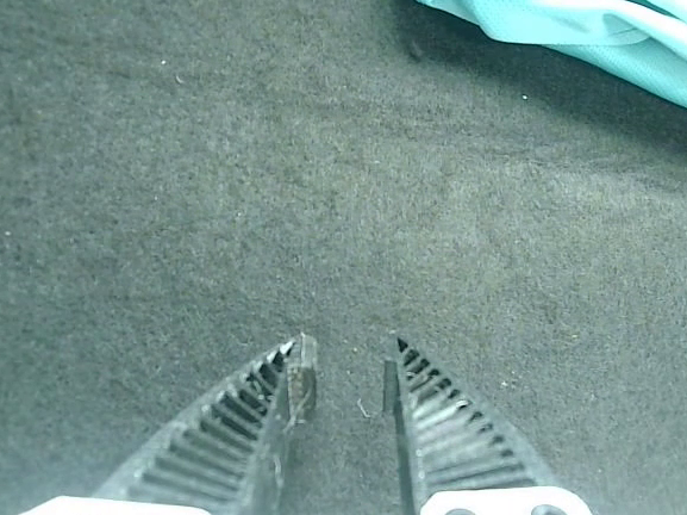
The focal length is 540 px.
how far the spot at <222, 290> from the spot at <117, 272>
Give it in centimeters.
In the real scene, the spot at <222, 290> and the spot at <117, 272> are separated by 2.6 centimetres, point to point.
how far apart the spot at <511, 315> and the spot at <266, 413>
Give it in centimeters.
The 3D distance between the spot at <511, 315> and the spot at <266, 413> comes to 8.1 centimetres.
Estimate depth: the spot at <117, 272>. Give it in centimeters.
Along the camera's viewing axis, the spot at <117, 272> is 13.7 centimetres out.
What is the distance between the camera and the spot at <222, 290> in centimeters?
The camera depth at the spot at <222, 290> is 14.0 centimetres.
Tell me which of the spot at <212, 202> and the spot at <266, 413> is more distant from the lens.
As for the spot at <212, 202> and the spot at <266, 413>, the farther away is the spot at <212, 202>.
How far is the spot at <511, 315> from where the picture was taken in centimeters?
The estimated depth of the spot at <511, 315> from the camera is 15.4 centimetres.
